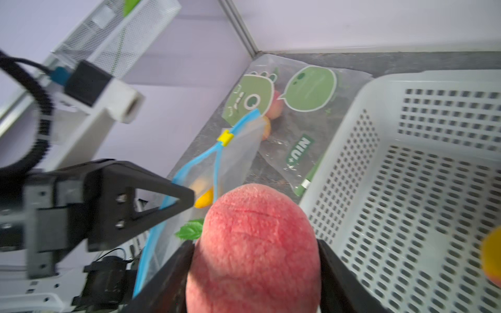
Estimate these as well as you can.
Which side edge of the image is the basket at (400, 202) close to, right or left?
Right
Is the part of the basket at (400, 202) lost if only the left half of the frame is kept?
Yes
